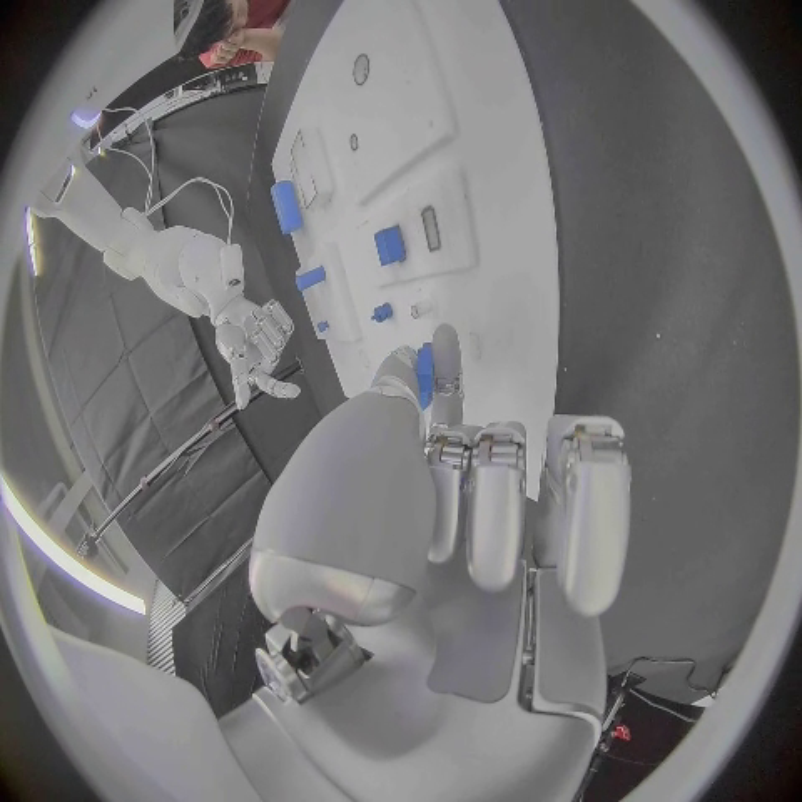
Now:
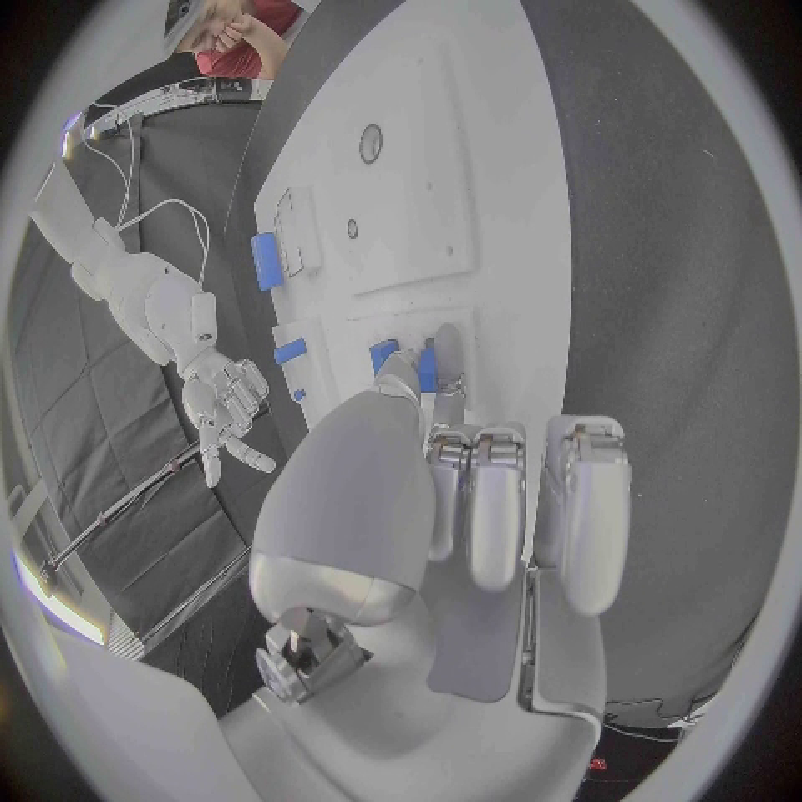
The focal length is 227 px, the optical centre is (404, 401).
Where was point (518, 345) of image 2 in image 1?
[505, 192]
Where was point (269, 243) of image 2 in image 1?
[287, 189]
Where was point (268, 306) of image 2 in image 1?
[289, 250]
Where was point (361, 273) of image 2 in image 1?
[365, 178]
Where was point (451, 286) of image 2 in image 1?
[440, 161]
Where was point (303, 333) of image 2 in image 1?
[322, 261]
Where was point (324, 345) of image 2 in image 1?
[341, 265]
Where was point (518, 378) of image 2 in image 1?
[510, 226]
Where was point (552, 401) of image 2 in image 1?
[547, 241]
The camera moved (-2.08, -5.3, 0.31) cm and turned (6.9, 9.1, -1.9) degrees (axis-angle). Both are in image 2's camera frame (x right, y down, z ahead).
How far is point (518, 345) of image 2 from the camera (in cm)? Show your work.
Match in image 1: (505, 192)
Lens distortion: too large to triangulate
Depth ≈ 11.3 cm
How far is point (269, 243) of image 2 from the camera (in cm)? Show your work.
Match in image 1: (287, 189)
Lens distortion: too large to triangulate
Depth ≈ 24.3 cm
